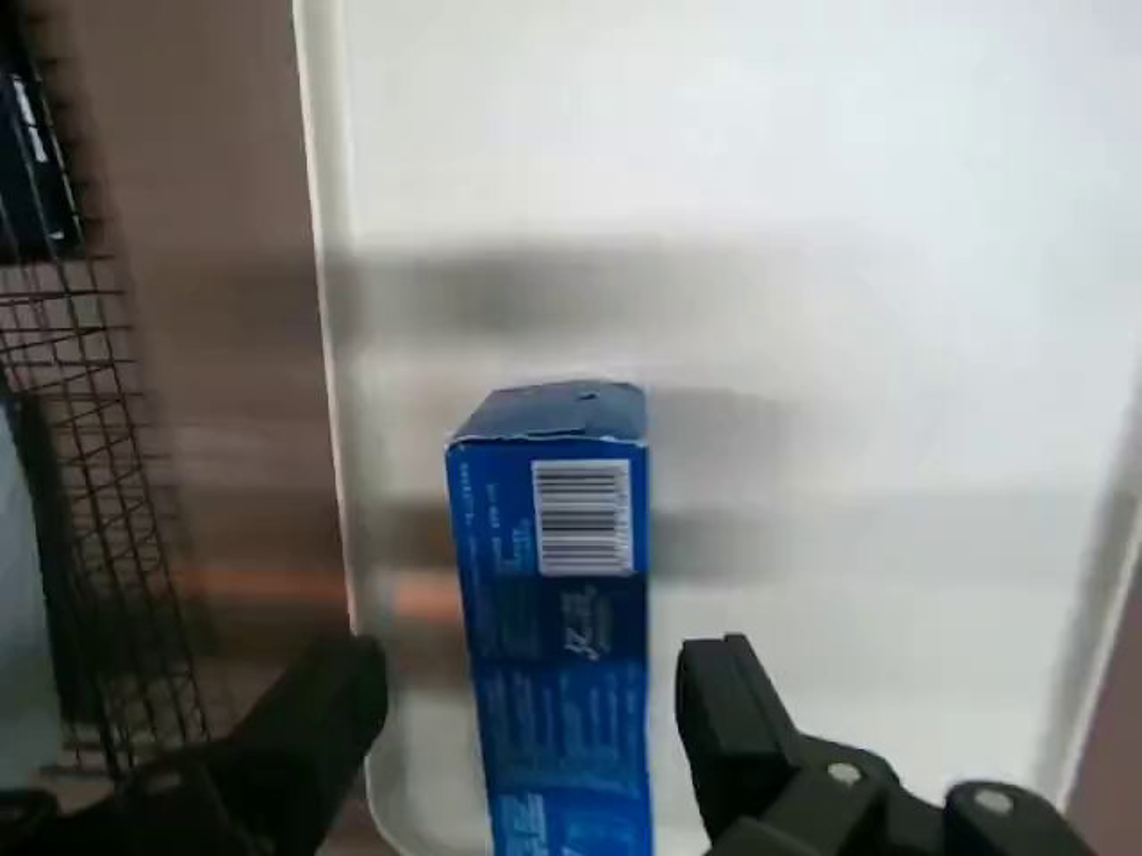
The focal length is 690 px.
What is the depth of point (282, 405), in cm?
25.5
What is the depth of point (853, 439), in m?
0.230
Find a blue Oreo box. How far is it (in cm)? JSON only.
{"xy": [557, 625], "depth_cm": 19.5}
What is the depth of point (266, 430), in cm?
25.9
